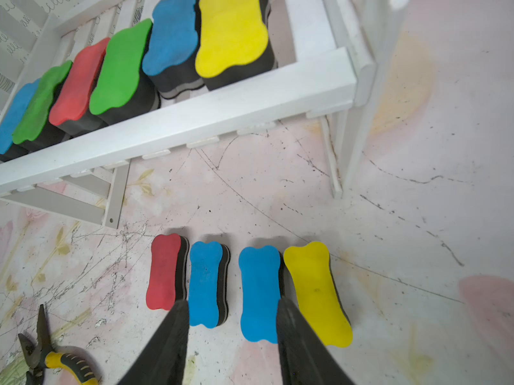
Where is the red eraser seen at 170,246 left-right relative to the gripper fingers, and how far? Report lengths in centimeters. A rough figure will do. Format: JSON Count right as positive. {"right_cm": -7}
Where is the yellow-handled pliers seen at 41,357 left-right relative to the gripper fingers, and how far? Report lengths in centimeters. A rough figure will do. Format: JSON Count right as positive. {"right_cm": -22}
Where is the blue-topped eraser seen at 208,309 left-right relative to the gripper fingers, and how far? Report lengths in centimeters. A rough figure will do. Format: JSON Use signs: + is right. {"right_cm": -2}
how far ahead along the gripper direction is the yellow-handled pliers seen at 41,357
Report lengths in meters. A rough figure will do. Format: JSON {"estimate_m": 0.08}
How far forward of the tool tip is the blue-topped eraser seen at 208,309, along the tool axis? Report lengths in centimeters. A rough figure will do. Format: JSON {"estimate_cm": 7}
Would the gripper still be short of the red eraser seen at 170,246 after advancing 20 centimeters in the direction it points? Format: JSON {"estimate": false}
